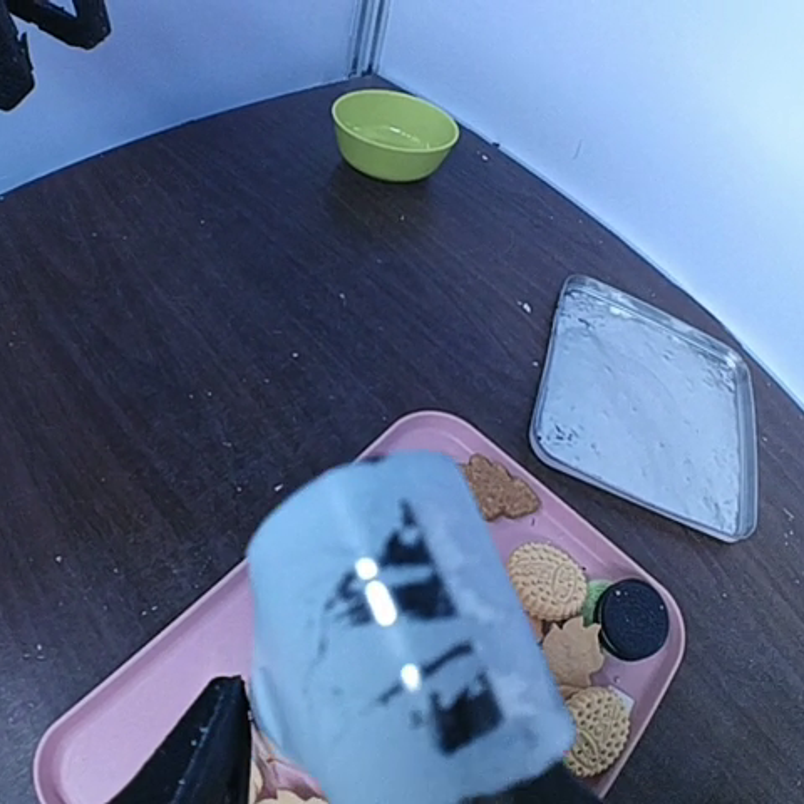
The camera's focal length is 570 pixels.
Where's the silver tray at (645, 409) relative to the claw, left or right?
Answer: right
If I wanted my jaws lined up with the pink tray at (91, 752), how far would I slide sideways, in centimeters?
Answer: left 11.9 cm
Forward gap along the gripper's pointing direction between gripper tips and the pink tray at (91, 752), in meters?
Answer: 0.064 m
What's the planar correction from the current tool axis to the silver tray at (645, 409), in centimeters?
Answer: right 21.7 cm; down 7.1 cm
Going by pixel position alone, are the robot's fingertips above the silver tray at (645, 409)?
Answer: no
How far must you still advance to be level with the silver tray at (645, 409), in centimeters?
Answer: 27.7 cm
